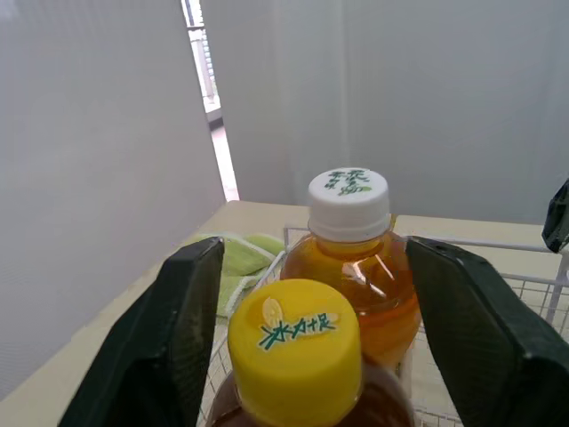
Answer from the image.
- the point at <269, 108> depth: 829 millimeters
- the point at <219, 64> distance to camera: 844 millimeters
- measured depth of the point at <89, 58>: 553 millimeters
- depth to the point at <318, 83>: 826 millimeters
- distance camera to the point at <430, 326>: 83 millimeters
- the point at <250, 348> distance from viewpoint: 71 millimeters
- estimated 3D distance, the point at <269, 108> to the point at <198, 367>: 811 millimeters
